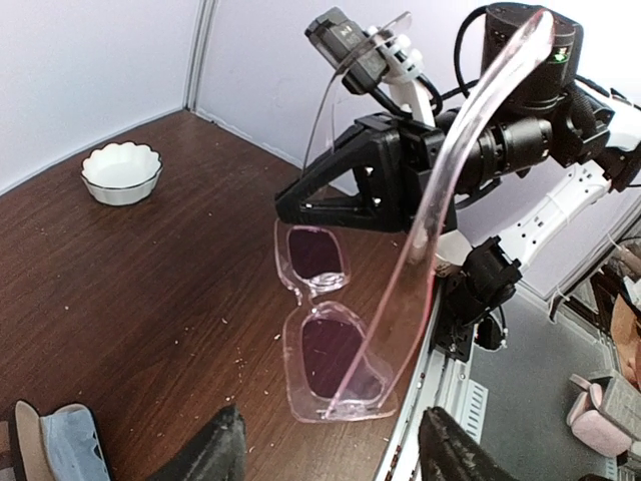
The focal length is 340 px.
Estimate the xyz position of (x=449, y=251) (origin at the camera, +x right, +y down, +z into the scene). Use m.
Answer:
(0.220, 0.000, 0.594)

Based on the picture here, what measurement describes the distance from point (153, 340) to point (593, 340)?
3.002 ft

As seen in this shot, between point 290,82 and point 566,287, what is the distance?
758 millimetres

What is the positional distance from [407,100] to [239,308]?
0.328m

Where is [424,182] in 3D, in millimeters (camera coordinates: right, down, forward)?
(53, -38, 180)

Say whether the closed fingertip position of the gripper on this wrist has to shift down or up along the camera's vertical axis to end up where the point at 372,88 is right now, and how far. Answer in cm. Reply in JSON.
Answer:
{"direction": "up", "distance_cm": 14.7}

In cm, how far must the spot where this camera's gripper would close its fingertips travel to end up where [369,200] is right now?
15.0

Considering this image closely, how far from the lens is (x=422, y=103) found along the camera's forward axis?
18.1cm

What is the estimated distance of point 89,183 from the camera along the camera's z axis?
1.358ft

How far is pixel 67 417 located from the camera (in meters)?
0.232

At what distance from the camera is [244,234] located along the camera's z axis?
51.3 cm

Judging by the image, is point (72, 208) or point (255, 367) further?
point (72, 208)

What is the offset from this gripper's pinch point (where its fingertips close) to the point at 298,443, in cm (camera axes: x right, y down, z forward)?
(-3.4, 15.5, 23.1)

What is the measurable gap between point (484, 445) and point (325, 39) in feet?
1.609

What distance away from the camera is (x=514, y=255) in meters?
0.424

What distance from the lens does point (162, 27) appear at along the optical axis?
553mm

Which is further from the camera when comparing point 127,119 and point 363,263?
point 127,119

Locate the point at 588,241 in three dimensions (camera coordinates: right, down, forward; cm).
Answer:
(54.5, -2.1, 56.6)

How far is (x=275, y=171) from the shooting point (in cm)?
66.1

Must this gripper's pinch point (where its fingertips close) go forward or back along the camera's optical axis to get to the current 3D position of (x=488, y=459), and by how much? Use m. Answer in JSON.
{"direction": "back", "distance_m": 0.032}

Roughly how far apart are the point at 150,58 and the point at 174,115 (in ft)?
0.510

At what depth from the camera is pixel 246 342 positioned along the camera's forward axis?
39.0 centimetres

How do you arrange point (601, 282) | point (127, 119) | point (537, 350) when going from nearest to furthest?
point (537, 350)
point (127, 119)
point (601, 282)

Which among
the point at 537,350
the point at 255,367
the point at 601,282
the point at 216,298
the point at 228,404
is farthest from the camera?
the point at 601,282

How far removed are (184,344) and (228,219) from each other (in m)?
0.229

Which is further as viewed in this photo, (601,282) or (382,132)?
(601,282)

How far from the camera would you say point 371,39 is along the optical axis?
0.161m
